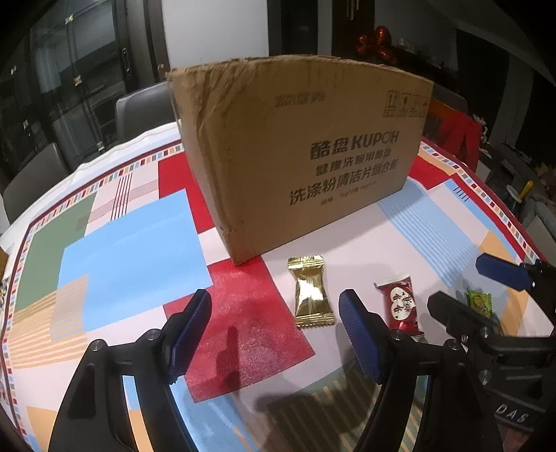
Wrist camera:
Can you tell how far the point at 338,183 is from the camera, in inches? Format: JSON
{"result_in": 6.5}
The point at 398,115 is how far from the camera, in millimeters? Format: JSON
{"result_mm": 139}
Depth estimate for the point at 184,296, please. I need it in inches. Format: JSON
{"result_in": 6.5}
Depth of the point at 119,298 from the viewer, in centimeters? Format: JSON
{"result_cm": 16.1}
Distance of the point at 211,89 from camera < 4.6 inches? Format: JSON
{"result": true}
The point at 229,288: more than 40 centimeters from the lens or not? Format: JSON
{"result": false}
